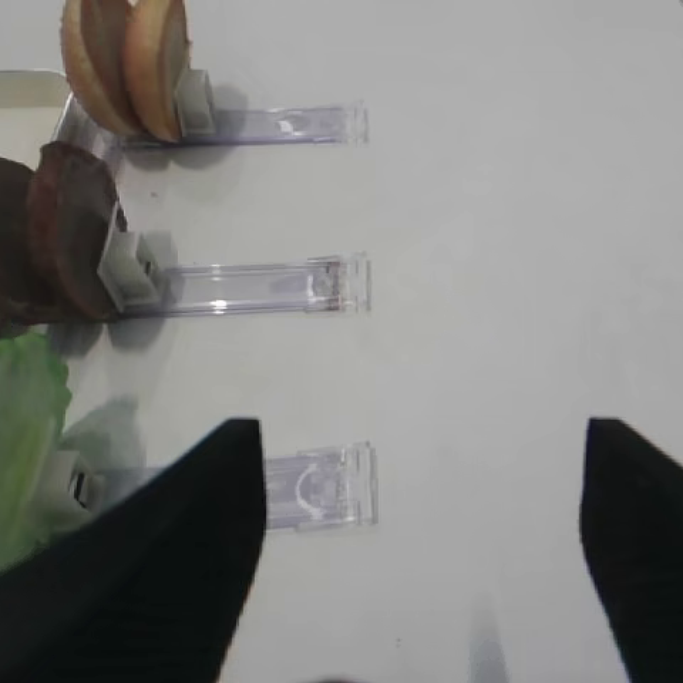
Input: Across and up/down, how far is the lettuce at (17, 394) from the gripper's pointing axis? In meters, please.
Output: Move 0.164 meters to the left and 0.065 meters down.
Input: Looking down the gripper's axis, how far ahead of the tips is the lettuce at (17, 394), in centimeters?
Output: Approx. 14.9 centimeters.
